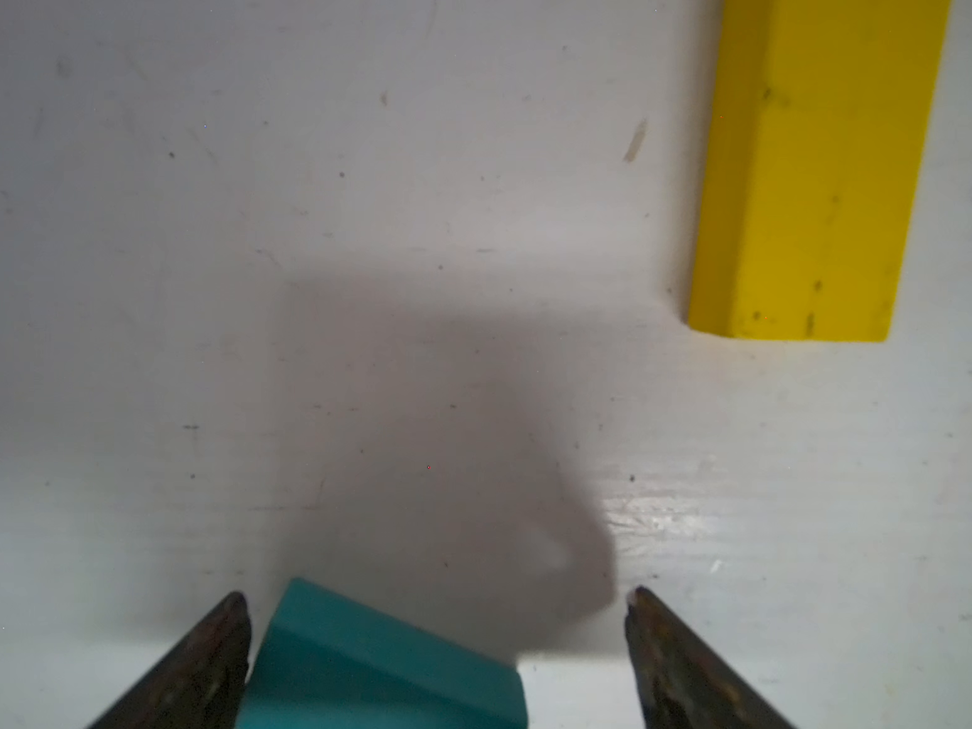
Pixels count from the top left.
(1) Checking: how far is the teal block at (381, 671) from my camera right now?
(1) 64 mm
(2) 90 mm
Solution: (2)
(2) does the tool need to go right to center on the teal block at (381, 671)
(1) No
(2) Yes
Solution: (1)
